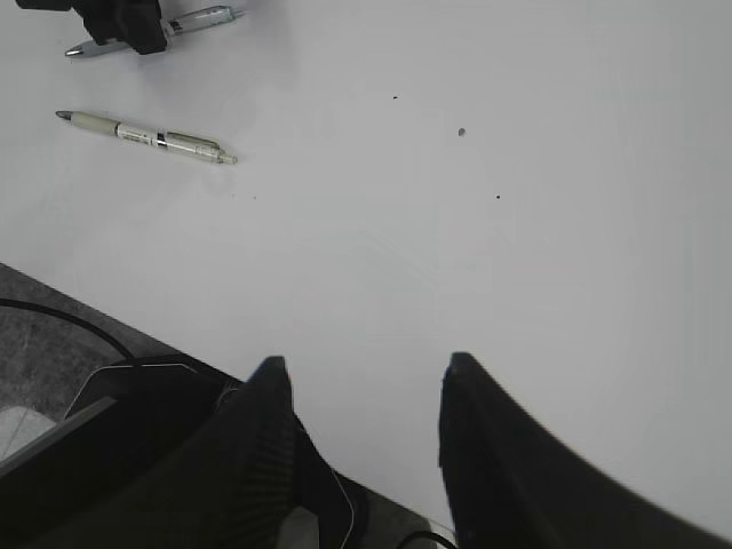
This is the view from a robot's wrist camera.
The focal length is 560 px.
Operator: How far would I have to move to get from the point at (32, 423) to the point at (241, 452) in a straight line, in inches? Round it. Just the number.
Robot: 54
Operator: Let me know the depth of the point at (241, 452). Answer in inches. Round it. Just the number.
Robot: 3
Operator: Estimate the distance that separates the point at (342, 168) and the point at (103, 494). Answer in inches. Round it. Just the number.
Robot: 20
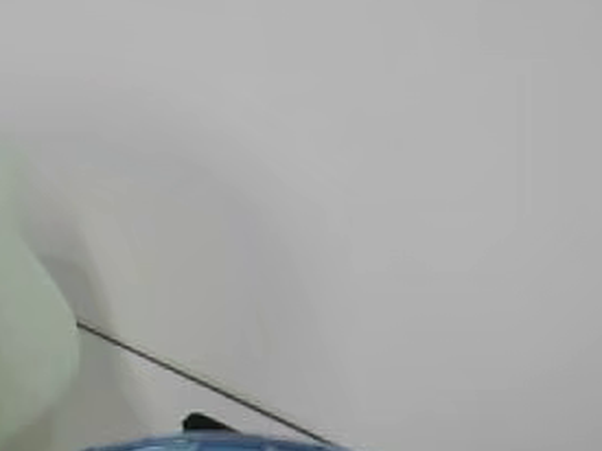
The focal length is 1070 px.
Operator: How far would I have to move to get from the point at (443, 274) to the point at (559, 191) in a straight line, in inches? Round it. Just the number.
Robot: 2
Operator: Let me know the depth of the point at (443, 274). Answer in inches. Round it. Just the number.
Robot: 13
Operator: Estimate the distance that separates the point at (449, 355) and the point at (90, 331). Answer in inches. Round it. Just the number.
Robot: 4
